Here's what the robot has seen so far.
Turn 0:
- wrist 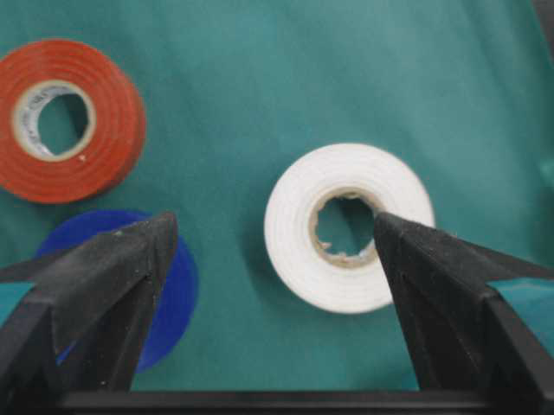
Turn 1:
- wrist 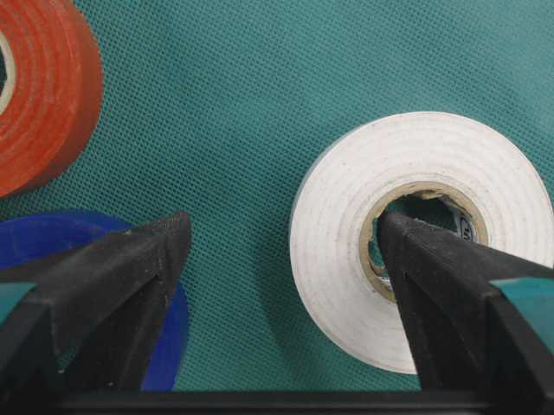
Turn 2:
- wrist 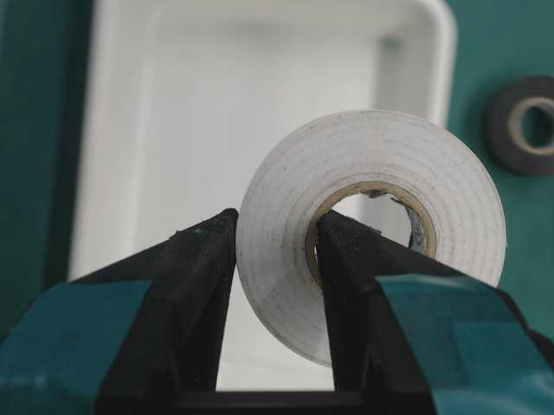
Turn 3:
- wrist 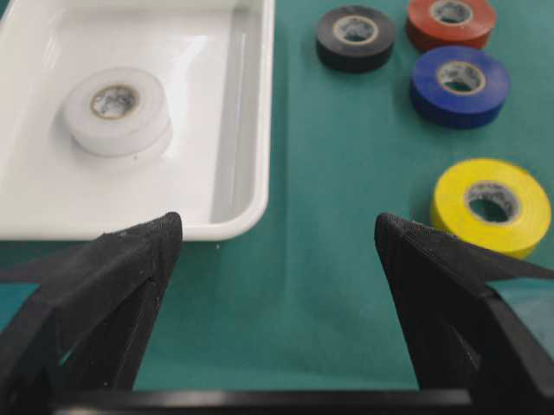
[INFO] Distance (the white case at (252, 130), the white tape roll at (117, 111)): 11.7 cm
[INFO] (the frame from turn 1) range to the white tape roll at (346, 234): 15.6 cm
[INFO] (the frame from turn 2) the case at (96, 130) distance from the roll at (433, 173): 26.7 cm
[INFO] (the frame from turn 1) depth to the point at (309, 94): 17.1 cm
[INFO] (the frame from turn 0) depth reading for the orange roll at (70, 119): 26.9 cm
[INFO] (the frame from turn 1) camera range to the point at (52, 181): 17.3 cm
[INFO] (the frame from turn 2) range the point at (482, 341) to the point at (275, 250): 7.6 cm
